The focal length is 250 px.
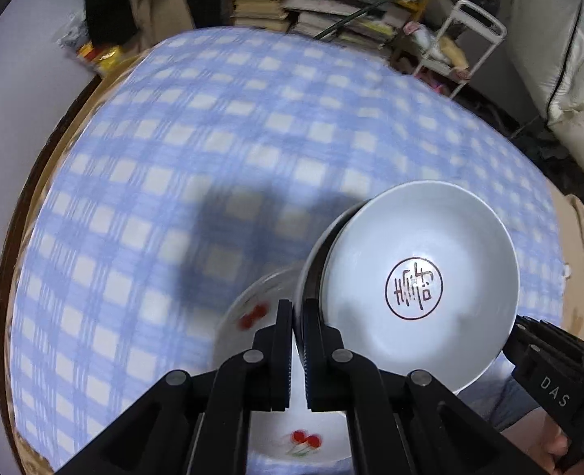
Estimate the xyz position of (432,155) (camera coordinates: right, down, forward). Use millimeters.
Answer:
(189, -112, 289)

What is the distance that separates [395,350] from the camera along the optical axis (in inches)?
5.39

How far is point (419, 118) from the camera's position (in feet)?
1.011

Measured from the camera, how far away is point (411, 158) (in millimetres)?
281

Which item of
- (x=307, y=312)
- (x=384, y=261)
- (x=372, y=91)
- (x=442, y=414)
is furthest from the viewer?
(x=372, y=91)

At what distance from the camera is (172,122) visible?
24.6 centimetres

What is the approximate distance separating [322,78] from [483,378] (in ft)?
1.502

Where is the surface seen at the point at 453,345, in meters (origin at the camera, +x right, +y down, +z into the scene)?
(0.103, 0.069, 0.126)

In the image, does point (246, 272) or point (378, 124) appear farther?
point (378, 124)

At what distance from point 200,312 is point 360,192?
0.633ft

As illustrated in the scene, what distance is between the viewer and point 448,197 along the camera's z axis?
0.389ft

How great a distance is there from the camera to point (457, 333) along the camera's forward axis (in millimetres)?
127

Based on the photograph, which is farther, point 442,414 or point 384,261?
point 384,261

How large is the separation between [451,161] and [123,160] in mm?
423

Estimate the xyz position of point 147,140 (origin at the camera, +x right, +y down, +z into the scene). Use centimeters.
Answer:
(-16.5, -11.0, 23.7)

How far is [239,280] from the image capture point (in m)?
0.217

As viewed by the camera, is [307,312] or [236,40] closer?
[307,312]

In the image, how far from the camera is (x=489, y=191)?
0.288 meters

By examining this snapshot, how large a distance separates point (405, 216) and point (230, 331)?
0.146 meters

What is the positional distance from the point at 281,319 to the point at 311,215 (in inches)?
5.91

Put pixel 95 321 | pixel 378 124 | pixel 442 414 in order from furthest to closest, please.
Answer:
pixel 378 124 > pixel 95 321 > pixel 442 414

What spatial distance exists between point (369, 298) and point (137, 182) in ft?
0.803

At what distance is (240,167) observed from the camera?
241 millimetres
